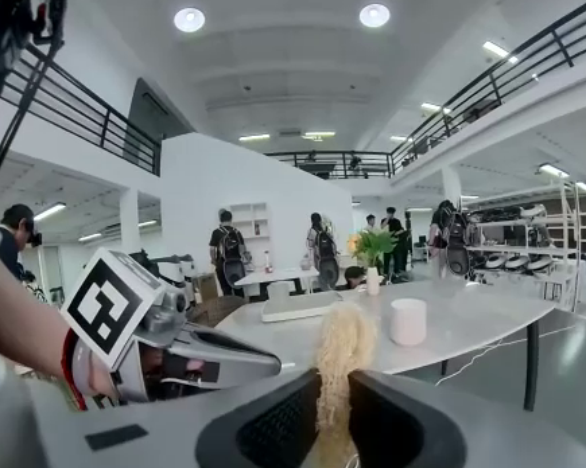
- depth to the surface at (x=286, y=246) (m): 3.88
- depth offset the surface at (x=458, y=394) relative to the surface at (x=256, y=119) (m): -5.72
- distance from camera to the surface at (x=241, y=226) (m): 3.93
